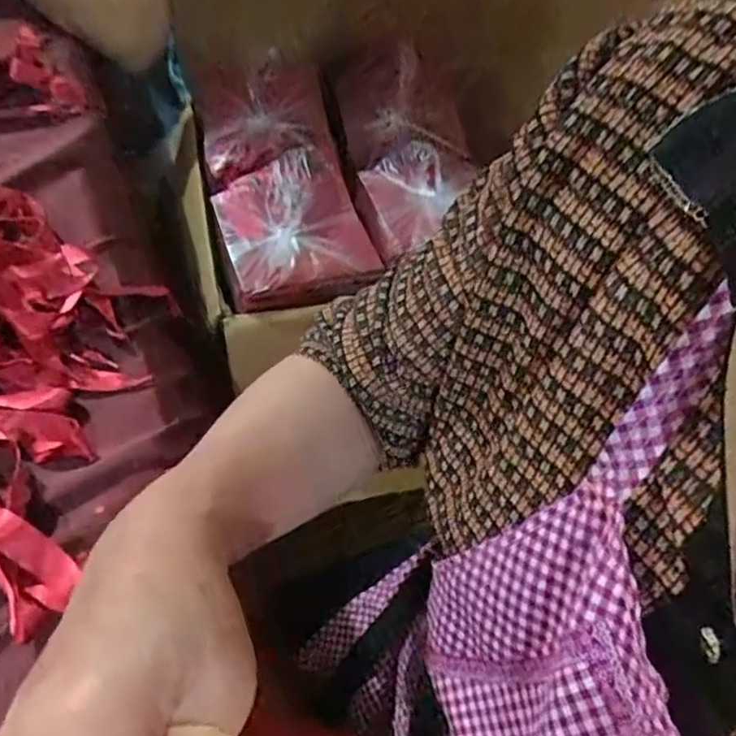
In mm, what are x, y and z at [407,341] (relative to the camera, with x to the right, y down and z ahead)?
(19, -12, 315)

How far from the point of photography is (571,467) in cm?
24.2

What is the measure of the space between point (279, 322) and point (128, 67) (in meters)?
0.527

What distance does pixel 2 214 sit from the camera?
21.37 inches

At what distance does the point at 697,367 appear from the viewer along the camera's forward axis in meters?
0.193

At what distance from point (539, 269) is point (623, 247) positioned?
0.115ft

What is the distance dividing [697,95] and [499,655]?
221 mm

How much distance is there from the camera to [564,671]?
224 mm

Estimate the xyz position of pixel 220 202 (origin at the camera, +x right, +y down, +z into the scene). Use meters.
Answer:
(-0.149, -0.166, 0.662)

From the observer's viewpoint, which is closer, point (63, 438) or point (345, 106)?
point (63, 438)

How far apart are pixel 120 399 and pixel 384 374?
0.661 feet

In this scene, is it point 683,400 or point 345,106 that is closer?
point 683,400

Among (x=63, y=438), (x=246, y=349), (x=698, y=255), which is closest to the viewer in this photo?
(x=698, y=255)

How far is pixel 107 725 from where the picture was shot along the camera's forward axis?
149 mm

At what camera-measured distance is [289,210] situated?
65.0 centimetres

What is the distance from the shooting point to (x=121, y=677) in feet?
0.510

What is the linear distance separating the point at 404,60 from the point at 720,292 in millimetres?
668

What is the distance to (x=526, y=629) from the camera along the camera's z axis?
0.258m

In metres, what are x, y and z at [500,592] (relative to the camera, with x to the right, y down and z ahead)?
(0.055, 0.094, 0.268)

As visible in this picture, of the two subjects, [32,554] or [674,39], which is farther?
[32,554]

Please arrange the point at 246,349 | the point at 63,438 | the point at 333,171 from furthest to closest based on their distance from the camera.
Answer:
1. the point at 333,171
2. the point at 246,349
3. the point at 63,438

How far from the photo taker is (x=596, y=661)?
21.4cm

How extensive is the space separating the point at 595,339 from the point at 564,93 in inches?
3.82
